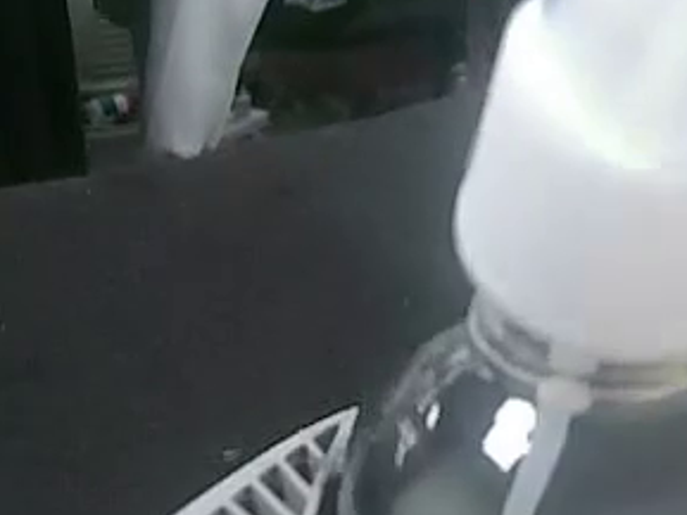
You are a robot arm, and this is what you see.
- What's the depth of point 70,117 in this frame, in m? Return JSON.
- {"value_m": 1.382}
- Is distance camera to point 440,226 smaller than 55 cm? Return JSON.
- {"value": true}
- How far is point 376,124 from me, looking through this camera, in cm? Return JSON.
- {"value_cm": 42.0}
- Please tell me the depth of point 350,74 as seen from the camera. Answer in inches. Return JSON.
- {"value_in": 64.4}
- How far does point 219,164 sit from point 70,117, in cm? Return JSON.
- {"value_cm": 104.7}
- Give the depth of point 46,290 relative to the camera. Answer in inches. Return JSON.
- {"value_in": 12.3}
